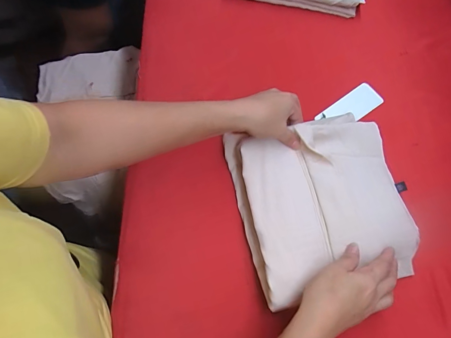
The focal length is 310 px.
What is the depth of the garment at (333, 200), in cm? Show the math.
Edges: (233, 133), (279, 311)
Physical size ≈ 25.4 cm
Apparent size = √((279 − 233)² + (311 − 133)²) = 184 px
Depth = focal length × physical size / apparent size = 310 × 25.4 / 184 = 42.8 cm
